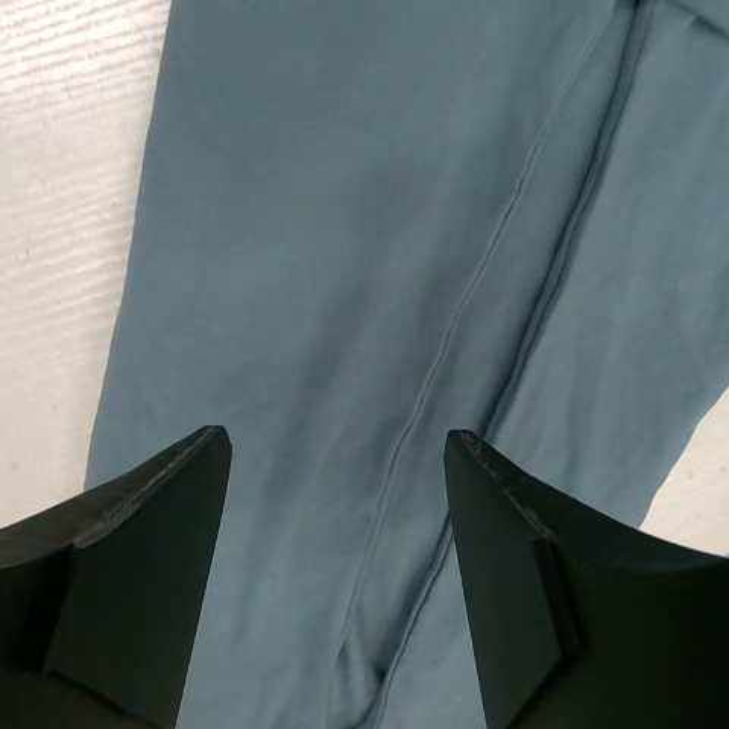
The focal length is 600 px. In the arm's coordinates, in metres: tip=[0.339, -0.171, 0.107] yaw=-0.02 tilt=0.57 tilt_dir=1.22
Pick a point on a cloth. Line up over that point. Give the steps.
Cloth: pixel (514, 220)
Where the gripper would land: (300, 343)
Offset right in the image ≈ 0.081 m
Offset up in the image ≈ 0.046 m
Image right, in the arm's axes = (cos(yaw), sin(yaw)) = (cos(-0.02), sin(-0.02)) = (1.000, -0.020)
Image up, in the arm's axes = (-sin(yaw), cos(yaw)) = (0.020, 1.000)
Move = offset right × image right + offset up × image up = 0.081 × (1.000, -0.020) + 0.046 × (0.020, 1.000) = (0.082, 0.044) m
Goal = tip + move = (0.339, -0.171) + (0.082, 0.044) = (0.421, -0.127) m
Distance to move = √(0.082² + 0.044²) = 0.093 m
Lined up already (within 0.02 m)? 0.093 ≥ 0.02, so no
